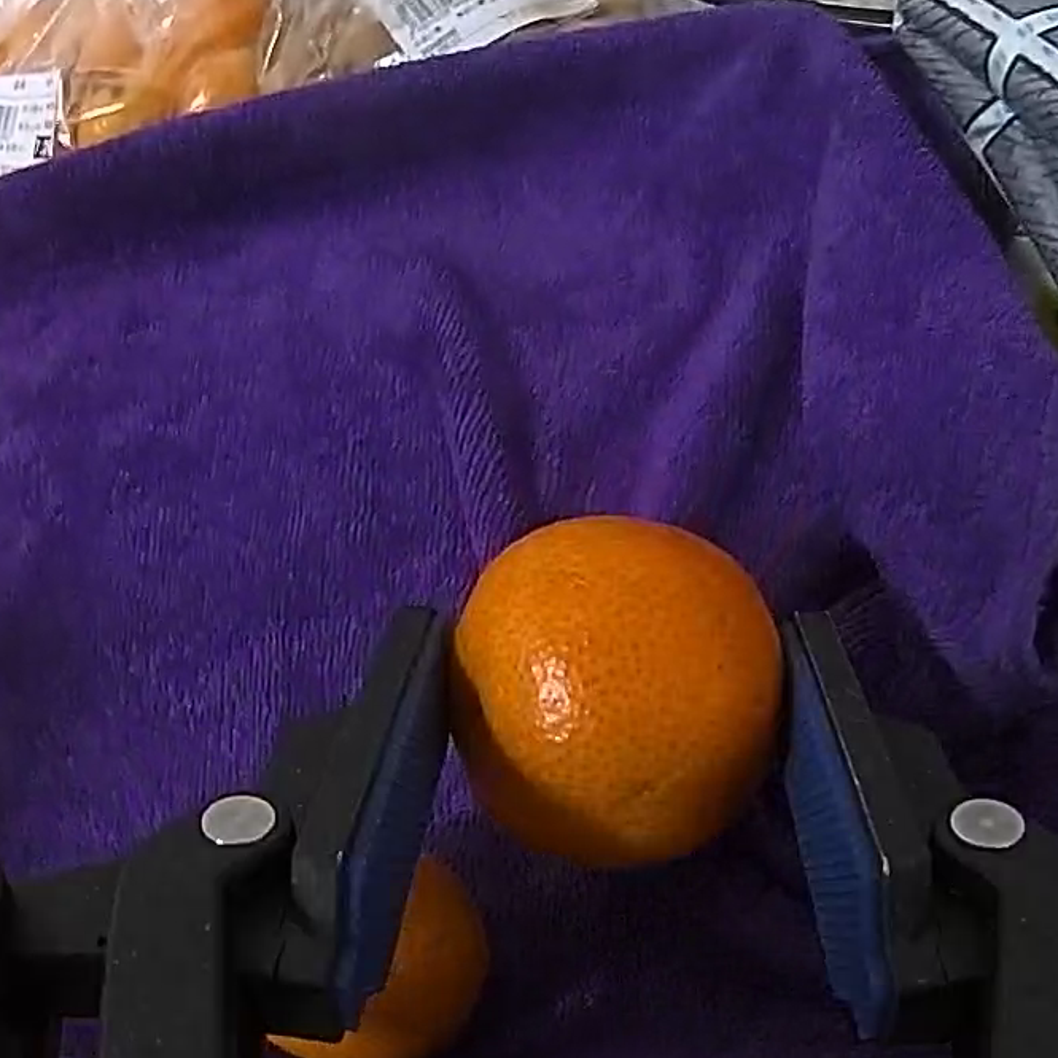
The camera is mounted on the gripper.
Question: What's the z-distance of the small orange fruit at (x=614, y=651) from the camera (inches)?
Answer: Somewhere near 3.9 inches.

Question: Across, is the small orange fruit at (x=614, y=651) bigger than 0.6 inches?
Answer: yes

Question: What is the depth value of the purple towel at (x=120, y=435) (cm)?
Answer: Its depth is about 19.4 centimetres.

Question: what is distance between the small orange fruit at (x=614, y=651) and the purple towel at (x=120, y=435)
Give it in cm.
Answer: Around 14.3 centimetres.

